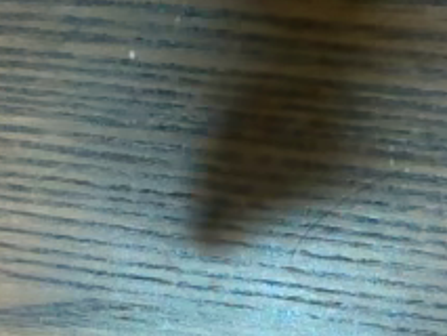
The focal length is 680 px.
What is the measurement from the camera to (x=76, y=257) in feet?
0.399

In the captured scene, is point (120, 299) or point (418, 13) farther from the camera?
point (120, 299)

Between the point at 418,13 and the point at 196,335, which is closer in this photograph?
the point at 418,13

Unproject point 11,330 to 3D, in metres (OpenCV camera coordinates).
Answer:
(-0.042, 0.032, 0.130)

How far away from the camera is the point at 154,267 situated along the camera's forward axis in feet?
0.395

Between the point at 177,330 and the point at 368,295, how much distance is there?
3.5 centimetres

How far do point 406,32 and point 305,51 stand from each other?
1.4cm

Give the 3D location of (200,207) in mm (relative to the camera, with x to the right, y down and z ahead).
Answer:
(-4, 7, 115)

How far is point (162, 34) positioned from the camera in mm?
104

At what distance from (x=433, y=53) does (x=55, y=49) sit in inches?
2.25

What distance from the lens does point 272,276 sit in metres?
0.119

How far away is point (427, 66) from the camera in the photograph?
0.102 m

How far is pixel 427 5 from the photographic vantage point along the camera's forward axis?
98mm

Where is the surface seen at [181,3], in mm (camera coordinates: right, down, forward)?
(-6, -25, 102)

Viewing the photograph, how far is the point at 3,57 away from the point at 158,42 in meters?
0.026

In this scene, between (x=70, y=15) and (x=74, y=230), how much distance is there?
0.124 ft

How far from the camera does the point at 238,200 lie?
11.3 centimetres

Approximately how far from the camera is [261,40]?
10.3cm

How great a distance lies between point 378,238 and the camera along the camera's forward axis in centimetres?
11.4

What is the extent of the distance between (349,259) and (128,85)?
1.83 inches
